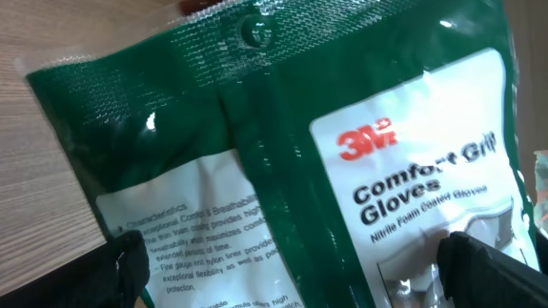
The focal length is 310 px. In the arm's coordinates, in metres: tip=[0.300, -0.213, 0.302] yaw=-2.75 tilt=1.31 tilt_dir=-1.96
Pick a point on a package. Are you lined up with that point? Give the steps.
Package: pixel (282, 122)
Where the gripper would land if lowered straight down: (293, 246)
Offset right in the image ≈ -0.018 m
Offset up in the image ≈ 0.035 m
Image right, in the arm's axes = (cos(yaw), sin(yaw)) = (cos(-2.75), sin(-2.75)) = (-0.924, -0.382)
Image up, in the arm's axes = (-sin(yaw), cos(yaw)) = (0.382, -0.924)
Move = offset right × image right + offset up × image up = -0.018 × (-0.924, -0.382) + 0.035 × (0.382, -0.924) = (0.030, -0.025) m
New position = tip + move = (0.300, -0.213) + (0.030, -0.025) = (0.330, -0.238) m
Distance to move = √(0.030² + (-0.025)²) = 0.039 m
Lined up (within 0.02 m)? 0.039 ≥ 0.02, so no
